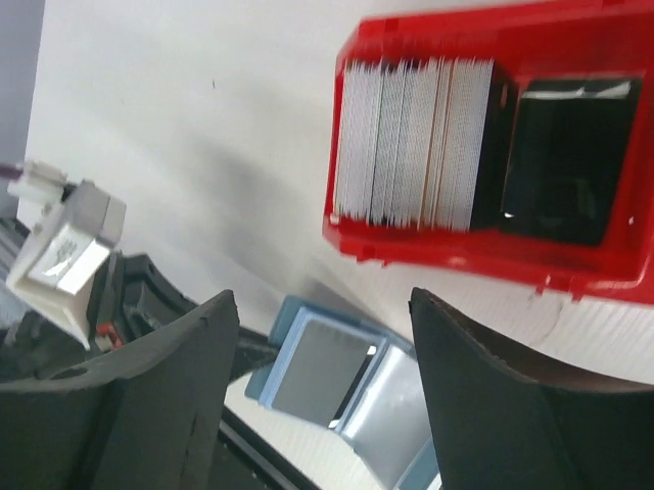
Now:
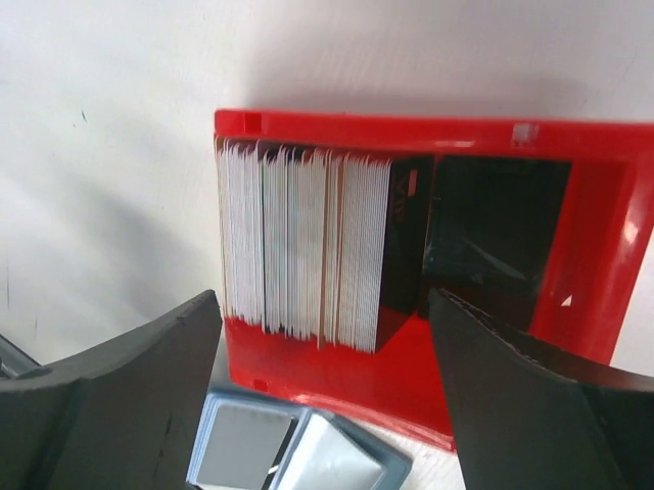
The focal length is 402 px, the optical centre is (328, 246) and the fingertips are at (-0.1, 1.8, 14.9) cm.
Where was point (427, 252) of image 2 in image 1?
[509, 171]
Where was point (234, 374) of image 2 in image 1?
[345, 246]
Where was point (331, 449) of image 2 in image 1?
[406, 380]
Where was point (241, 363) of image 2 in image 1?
[351, 240]
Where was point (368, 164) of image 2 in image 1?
[474, 64]
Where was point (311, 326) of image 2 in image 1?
[412, 214]
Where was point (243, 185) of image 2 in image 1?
[365, 98]
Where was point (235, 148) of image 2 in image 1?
[362, 65]
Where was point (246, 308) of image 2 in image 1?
[353, 205]
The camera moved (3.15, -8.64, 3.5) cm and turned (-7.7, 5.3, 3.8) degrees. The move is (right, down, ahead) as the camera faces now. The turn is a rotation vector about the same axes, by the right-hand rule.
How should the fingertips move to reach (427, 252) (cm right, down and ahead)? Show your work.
Same point in image 1: (509, 171)
Lens distortion: small
Without the rotation = (509, 171) rotated by (7.7, -5.3, -3.8) degrees = (464, 106)
Parallax in y = 106 − 252 = -146 px
Pixels from centre = 106 − 246 = -140 px
Depth = (focal length × move down − pixels from centre × move ahead) ÷ parallax = (402 × (-8.64) − (-140) × 3.5) ÷ (-146) = (-3473.28 − (-490)) ÷ (-146) = -2983.28 ÷ (-146) = 20.4 cm
Right of the camera = (x − centre x) × depth ÷ focal length = (427 − 328) × 20.4 ÷ 402 = 5.0 cm
Down from the camera = (y − centre y) × depth ÷ focal length = (252 − 246) × 20.4 ÷ 402 = 0.3 cm
From the fingertips = (right, down, depth) − fingertips = (5.0, 0.3, 20.4) − (-0.1, 1.8, 14.9) = (5.1, -1.5, 5.5) cm
Between the fingers? no
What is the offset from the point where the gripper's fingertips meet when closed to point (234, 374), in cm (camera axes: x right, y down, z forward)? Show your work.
Same point in image 1: (345, 246)
Lens distortion: small
Without the rotation = (345, 246) rotated by (7.7, -5.3, -3.8) degrees = (306, 192)
Parallax in y = 192 − 374 = -182 px
Pixels from centre = 192 − 246 = -54 px
Depth = (focal length × move down − pixels from centre × move ahead) ÷ parallax = (402 × (-8.64) − (-54) × 3.5) ÷ (-182) = (-3473.28 − (-189)) ÷ (-182) = -3284.28 ÷ (-182) = 18.0 cm
Right of the camera = (x − centre x) × depth ÷ focal length = (234 − 328) × 18.0 ÷ 402 = -4.2 cm
Down from the camera = (y − centre y) × depth ÷ focal length = (374 − 246) × 18.0 ÷ 402 = 5.7 cm
From the fingertips = (right, down, depth) − fingertips = (-4.2, 5.7, 18.0) − (-0.1, 1.8, 14.9) = (-4.1, 3.9, 3.1) cm
Between the fingers? no
